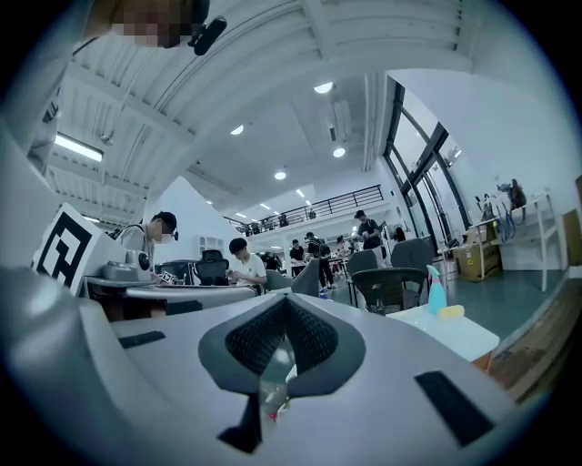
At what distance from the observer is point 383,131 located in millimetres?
3597

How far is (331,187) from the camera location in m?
6.220

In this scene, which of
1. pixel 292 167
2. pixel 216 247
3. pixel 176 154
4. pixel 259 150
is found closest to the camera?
pixel 176 154

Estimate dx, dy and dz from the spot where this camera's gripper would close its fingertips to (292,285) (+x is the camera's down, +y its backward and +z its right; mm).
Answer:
(346, -812, 31)

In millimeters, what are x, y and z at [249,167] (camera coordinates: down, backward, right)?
(-2590, -5486, -1685)

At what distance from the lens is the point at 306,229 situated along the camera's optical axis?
20.374 feet

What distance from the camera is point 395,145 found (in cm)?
368.2

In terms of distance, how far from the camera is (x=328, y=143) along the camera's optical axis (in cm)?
484.7

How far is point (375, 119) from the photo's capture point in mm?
3370

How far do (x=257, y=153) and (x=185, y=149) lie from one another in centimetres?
394.1

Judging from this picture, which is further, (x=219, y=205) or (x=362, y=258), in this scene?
(x=219, y=205)

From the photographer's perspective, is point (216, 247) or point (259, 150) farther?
point (259, 150)

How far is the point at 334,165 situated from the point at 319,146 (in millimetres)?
1339

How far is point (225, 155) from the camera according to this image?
4.615 meters

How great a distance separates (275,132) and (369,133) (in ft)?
10.969

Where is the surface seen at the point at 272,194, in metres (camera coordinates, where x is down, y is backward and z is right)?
(-1.670, -6.582, -0.815)

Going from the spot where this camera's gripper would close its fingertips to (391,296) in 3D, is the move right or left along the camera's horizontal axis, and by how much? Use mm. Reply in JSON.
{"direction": "right", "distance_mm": 635}

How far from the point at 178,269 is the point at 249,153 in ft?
15.338

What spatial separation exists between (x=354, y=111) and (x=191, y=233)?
6.267 meters

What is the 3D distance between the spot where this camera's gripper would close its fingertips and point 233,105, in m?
1.823

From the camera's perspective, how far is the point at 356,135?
445.7cm

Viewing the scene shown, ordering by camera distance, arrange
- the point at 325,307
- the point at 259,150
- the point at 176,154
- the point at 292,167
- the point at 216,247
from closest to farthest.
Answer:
the point at 325,307, the point at 176,154, the point at 216,247, the point at 259,150, the point at 292,167

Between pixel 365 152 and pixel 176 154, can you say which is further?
pixel 365 152

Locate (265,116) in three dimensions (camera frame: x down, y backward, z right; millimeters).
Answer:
(-3535, -3580, -751)

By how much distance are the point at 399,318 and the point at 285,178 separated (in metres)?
6.613

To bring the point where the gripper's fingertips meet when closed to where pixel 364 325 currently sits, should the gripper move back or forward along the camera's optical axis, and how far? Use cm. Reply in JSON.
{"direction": "back", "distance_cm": 4.6}

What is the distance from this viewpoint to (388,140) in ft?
12.799
